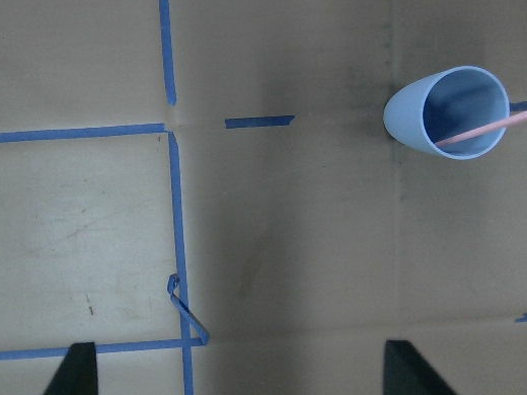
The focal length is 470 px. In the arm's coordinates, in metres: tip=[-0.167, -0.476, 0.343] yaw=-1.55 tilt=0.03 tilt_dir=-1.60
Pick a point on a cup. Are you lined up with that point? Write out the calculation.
Cup: pixel (454, 100)
Going straight down, the gripper lands at: (210, 197)
Error right in the picture ≈ 0.238 m
Error up in the picture ≈ 0.097 m
Picture right, in the arm's axes = (cos(yaw), sin(yaw)) = (cos(-1.55), sin(-1.55)) = (0.021, -1.000)
Picture up, in the arm's axes = (-sin(yaw), cos(yaw)) = (1.000, 0.021)
Move = error right · picture right + error up · picture up = 0.238 · (0.021, -1.000) + 0.097 · (1.000, 0.021) = (0.102, -0.236) m
New position = tip + move = (-0.167, -0.476) + (0.102, -0.236) = (-0.065, -0.712) m
Distance to move = √(0.102² + (-0.236)²) = 0.257 m
Lined up (within 0.02 m)? 0.257 ≥ 0.02, so no
